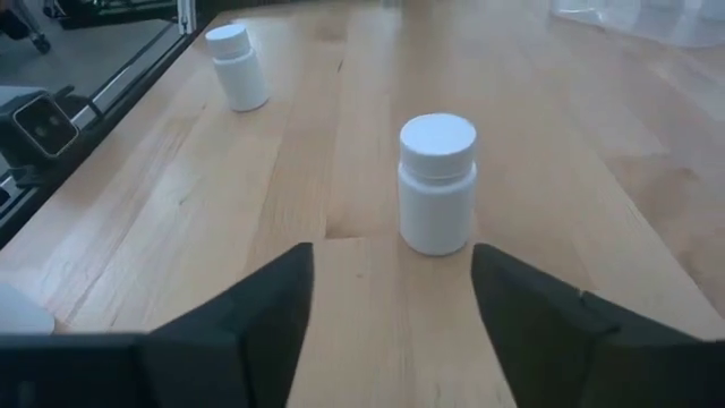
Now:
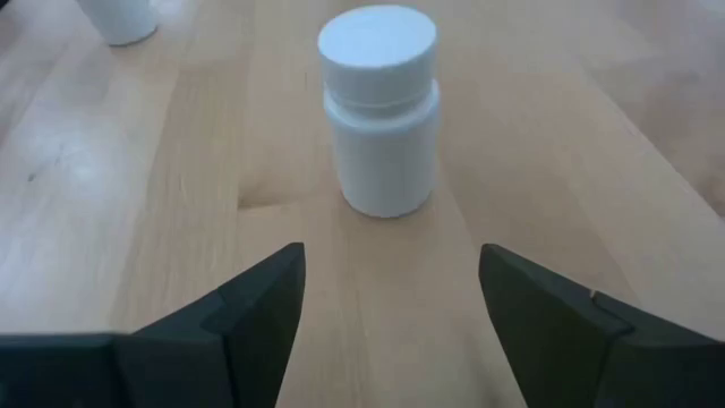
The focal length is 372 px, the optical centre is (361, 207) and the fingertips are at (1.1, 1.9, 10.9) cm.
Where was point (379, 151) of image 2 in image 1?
[432, 207]
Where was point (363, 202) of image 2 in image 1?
[417, 242]
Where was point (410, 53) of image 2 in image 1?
[458, 148]
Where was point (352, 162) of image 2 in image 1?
[413, 212]
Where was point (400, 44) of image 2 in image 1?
[453, 141]
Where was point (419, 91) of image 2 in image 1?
[462, 171]
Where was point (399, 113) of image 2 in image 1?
[448, 183]
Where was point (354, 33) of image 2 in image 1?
[423, 131]
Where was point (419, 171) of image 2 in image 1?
[459, 223]
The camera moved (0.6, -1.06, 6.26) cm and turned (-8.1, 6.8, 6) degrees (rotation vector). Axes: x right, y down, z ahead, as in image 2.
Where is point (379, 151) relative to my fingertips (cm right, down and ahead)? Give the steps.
Match in image 1: (432, 207)
Lens distortion: small
With the camera's turn undone = (432, 207) rotated by (8.1, -6.8, -6) degrees = (384, 149)
Parallax in x = 384 − 379 = 5 px, too small to triangulate
Depth by eye ≈ 12.6 cm
Right of the camera = (x − centre x) × depth / focal length = (379 − 361) × 12.6 / 372 = 0.6 cm
Down from the camera = (y − centre y) × depth / focal length = (151 − 207) × 12.6 / 372 = -1.9 cm
Offset = (right, down, depth) − fingertips = (0.6, -1.9, 12.6) − (1.1, 1.9, 10.9) = (-0.5, -3.8, 1.7) cm
Between the fingers? no
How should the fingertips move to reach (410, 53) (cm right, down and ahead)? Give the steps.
Match in image 1: (458, 148)
Lens distortion: small
With the camera's turn undone = (458, 148) rotated by (8.1, -6.8, -6) degrees = (405, 87)
Parallax in y = 87 − 53 = 34 px
Pixels from centre = 87 − 207 = -120 px
Depth = (focal length × move down − pixels from centre × move ahead) / parallax = (372 × (-1.06) − (-120) × 6.26) / 34 = (-394.32 − (-751.2)) / 34 = 356.88 / 34 = 10.5 cm
Right of the camera = (x − centre x) × depth / focal length = (410 − 361) × 10.5 / 372 = 1.4 cm
Down from the camera = (y − centre y) × depth / focal length = (53 − 207) × 10.5 / 372 = -4.3 cm
Offset = (right, down, depth) − fingertips = (1.4, -4.3, 10.5) − (1.1, 1.9, 10.9) = (0.3, -6.2, -0.4) cm
Between the fingers? no
